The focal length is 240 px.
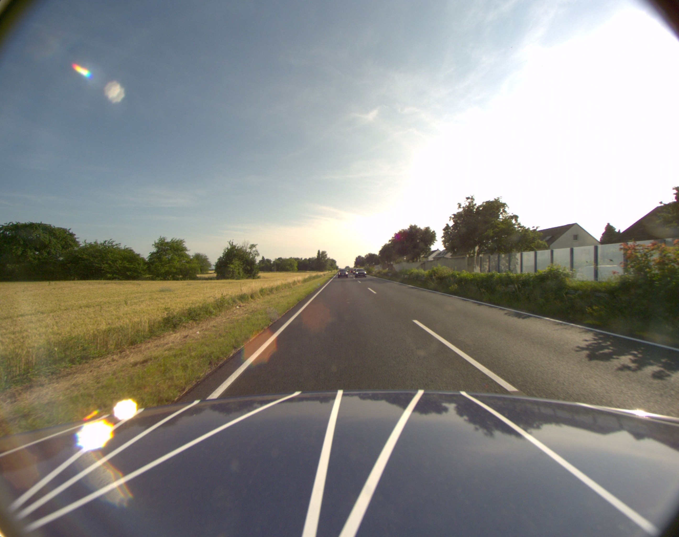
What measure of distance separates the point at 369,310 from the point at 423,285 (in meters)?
11.4

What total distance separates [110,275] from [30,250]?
46.0ft

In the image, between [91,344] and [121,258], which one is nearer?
[91,344]

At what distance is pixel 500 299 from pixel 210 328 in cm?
1158

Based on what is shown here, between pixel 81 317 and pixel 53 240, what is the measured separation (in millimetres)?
53486

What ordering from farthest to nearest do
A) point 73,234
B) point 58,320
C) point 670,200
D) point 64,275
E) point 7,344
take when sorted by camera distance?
point 73,234
point 64,275
point 670,200
point 58,320
point 7,344

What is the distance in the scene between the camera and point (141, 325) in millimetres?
8696

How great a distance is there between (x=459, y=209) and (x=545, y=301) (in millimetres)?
45823

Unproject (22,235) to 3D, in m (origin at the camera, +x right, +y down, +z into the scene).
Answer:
(-55.22, -6.22, 41.30)

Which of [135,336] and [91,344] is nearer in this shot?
[91,344]

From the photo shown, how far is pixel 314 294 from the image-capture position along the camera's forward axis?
16.0m

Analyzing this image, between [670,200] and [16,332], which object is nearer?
[16,332]

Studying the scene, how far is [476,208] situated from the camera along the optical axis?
141 feet

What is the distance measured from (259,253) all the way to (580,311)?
65161 millimetres

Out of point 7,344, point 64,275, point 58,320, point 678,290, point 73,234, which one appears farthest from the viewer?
point 73,234

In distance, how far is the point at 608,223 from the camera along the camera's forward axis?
191ft

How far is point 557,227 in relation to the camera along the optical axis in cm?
4999

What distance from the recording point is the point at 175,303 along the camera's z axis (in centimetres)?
1397

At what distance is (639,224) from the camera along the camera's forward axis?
120ft

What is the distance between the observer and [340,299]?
13.0 meters

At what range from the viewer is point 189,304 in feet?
43.4

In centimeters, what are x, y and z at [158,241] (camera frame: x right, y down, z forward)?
(-3786, -605, 4936)

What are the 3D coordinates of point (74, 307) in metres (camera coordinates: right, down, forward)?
(-14.77, 1.99, 13.22)
